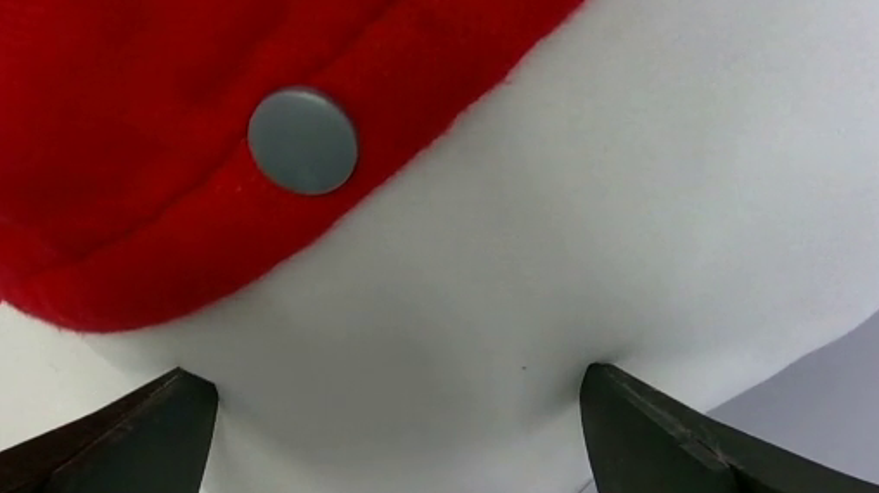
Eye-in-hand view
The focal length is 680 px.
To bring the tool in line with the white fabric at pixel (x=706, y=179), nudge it right.
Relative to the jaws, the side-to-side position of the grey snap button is 0.6 in to the left.
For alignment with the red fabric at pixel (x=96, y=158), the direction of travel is left.
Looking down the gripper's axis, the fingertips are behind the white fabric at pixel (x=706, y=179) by 0.5 in.
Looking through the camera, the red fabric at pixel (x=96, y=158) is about 4.3 in away.
